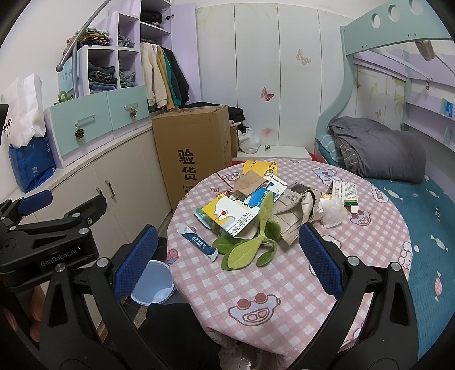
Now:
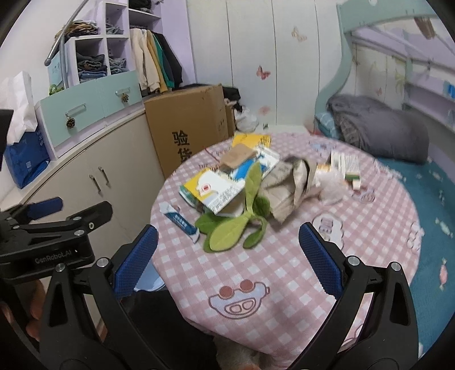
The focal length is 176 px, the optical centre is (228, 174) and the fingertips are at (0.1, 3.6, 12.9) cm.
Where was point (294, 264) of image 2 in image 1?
[300, 279]
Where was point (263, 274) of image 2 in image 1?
[274, 288]
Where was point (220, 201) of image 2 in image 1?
[237, 225]
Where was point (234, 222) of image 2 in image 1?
[249, 244]
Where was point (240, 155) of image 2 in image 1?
[252, 183]
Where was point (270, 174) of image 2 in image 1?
[279, 200]
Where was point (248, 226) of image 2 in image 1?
[260, 247]
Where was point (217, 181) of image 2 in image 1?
[233, 207]
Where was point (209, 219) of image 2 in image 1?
[226, 241]
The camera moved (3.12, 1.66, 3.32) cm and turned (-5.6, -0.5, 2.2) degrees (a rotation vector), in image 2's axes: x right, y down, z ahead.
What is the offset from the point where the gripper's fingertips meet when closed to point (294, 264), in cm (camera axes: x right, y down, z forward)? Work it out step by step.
Match in image 1: (300, 279)
Lens distortion: too large to triangulate
Depth ≈ 19.3 cm
Right of the camera ≈ 8.4 cm
Down from the camera ≈ 11.5 cm
From the fingertips = (right, down, depth) − fingertips = (8.4, 11.5, 19.3) − (0.1, 3.6, 12.9) = (8.3, 7.9, 6.4) cm
If I closed now, would that point be between the fingertips? no
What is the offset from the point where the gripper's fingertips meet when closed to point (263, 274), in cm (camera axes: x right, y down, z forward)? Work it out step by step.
Match in image 1: (274, 288)
Lens distortion: too large to triangulate
Depth ≈ 18.8 cm
Right of the camera ≈ 4.3 cm
Down from the camera ≈ 12.2 cm
From the fingertips = (right, down, depth) − fingertips = (4.3, 12.2, 18.8) − (0.1, 3.6, 12.9) = (4.2, 8.6, 5.9) cm
If I closed now, would that point be between the fingertips? no
